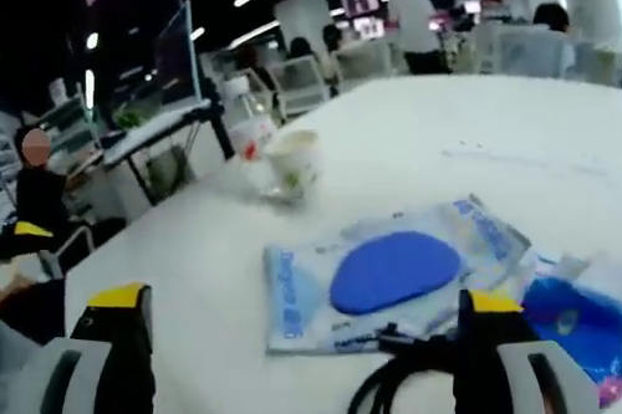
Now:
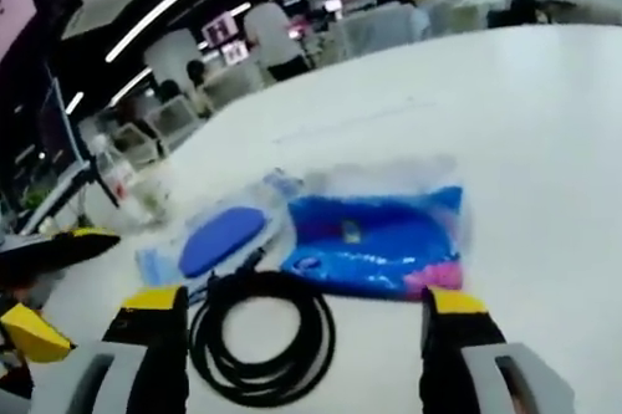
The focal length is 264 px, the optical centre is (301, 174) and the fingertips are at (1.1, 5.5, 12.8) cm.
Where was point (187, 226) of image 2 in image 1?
[344, 235]
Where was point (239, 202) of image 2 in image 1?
[426, 227]
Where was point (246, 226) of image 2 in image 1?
[437, 269]
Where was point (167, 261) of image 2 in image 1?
[309, 276]
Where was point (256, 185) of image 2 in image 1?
[450, 212]
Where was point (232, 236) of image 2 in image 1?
[416, 276]
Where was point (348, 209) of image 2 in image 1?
[581, 302]
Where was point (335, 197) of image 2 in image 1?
[578, 286]
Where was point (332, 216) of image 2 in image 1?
[565, 304]
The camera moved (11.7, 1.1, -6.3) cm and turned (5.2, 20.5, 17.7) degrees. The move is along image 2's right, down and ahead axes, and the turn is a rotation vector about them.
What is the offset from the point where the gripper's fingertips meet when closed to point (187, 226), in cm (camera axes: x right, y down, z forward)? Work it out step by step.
Match in image 1: (344, 235)
Lens distortion: too large to triangulate
Depth by eye ≈ 31.0 cm
Right of the camera ≈ -14.5 cm
Down from the camera ≈ 6.6 cm
Offset = (right, down, depth) − fingertips = (-14.5, 6.6, 31.0) − (1.1, 5.5, 12.8) = (-15.6, 1.1, 18.2) cm
If I closed now, would that point be between the fingertips? no
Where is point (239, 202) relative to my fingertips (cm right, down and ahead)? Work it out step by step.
Match in image 1: (426, 227)
Lens distortion: too large to triangulate
Depth by eye ≈ 31.4 cm
Right of the camera = (x − centre x) × depth ÷ focal length = (239 − 301) × 31.4 ÷ 264 = -7.4 cm
Down from the camera = (y − centre y) × depth ÷ focal length = (202 − 174) × 31.4 ÷ 264 = 3.3 cm
Offset = (right, down, depth) − fingertips = (-7.4, 3.3, 31.4) − (1.1, 5.5, 12.8) = (-8.5, -2.2, 18.6) cm
If I closed now, would that point be between the fingertips? no
